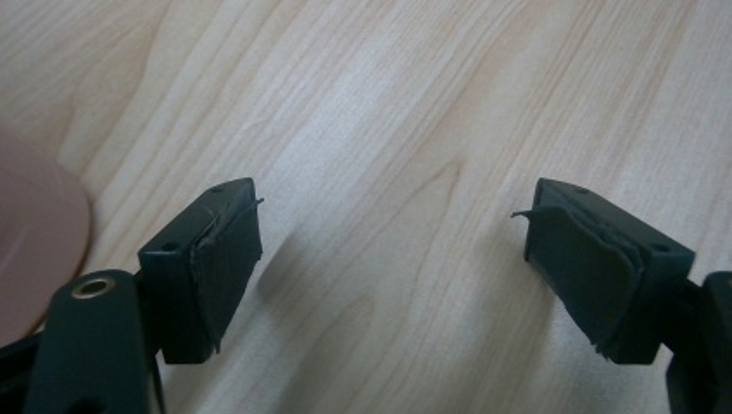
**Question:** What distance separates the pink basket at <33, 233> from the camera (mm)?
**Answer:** 93

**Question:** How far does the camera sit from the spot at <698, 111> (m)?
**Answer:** 0.117

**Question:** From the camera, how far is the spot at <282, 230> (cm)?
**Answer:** 11.2

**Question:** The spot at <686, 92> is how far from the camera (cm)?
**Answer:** 12.0

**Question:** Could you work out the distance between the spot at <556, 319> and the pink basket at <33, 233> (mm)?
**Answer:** 135

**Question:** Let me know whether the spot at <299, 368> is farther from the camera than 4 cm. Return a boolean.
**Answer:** true

